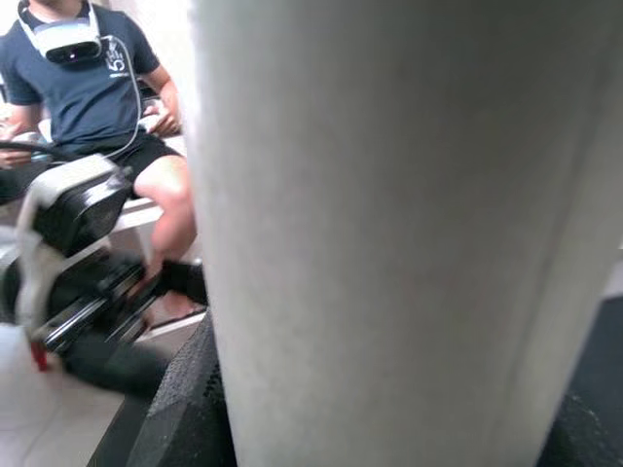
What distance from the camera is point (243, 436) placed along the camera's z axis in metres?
0.062

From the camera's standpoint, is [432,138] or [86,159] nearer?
[432,138]

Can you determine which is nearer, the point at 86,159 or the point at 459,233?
the point at 459,233

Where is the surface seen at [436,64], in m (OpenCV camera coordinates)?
(0.012, -0.017, 0.040)

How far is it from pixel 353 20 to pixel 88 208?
0.199m

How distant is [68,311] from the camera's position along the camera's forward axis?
210 mm

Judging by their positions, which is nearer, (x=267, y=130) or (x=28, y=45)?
(x=267, y=130)

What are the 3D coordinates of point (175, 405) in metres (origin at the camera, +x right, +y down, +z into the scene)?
(-0.023, 0.028, 0.063)

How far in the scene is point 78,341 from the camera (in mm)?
201

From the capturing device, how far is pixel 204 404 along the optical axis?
64 mm

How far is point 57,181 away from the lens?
0.638ft

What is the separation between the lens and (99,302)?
217mm

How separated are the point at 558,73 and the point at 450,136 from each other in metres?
0.012

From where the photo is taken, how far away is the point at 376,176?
0.045 meters

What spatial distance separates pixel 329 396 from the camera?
0.057m

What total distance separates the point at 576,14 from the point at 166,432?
7.4cm

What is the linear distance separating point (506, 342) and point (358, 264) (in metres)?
0.024

